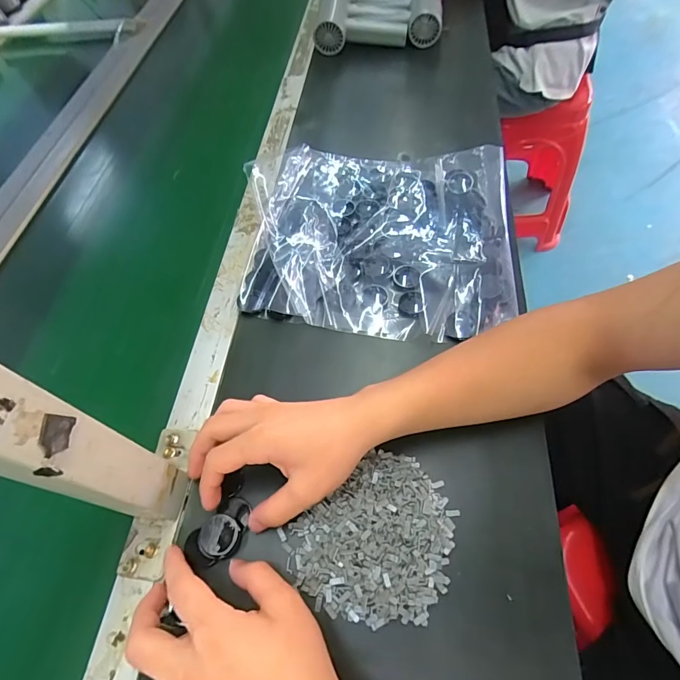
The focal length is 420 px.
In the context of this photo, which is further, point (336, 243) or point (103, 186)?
point (103, 186)

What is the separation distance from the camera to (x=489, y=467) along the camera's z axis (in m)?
0.36

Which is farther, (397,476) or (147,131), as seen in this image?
(147,131)

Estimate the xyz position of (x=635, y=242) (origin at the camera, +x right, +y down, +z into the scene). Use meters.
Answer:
(0.912, -0.302, 1.287)

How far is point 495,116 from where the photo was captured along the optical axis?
0.99 m

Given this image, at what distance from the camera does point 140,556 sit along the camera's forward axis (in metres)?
0.34

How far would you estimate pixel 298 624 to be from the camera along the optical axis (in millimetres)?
269

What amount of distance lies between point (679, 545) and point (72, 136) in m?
1.50

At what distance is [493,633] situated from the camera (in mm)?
301

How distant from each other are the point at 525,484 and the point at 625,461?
0.28m

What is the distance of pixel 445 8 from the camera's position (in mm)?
680

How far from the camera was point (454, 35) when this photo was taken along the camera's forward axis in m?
0.74

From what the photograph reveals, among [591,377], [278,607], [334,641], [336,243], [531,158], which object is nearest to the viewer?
[278,607]

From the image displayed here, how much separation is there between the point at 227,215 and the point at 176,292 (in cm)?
49.0

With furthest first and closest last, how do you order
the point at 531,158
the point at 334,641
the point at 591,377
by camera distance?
the point at 531,158 → the point at 591,377 → the point at 334,641

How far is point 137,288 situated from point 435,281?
2.00 metres

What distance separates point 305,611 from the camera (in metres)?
0.28

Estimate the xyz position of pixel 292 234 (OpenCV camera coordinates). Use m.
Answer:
(-0.056, -0.123, 0.486)

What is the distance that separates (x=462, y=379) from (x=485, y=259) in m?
0.17

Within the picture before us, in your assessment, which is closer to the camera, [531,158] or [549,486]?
[549,486]

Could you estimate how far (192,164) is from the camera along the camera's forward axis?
174.4 centimetres

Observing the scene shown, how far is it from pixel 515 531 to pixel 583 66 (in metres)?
1.03

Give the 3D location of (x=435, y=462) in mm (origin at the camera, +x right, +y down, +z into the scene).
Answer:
(83, 106, 362)
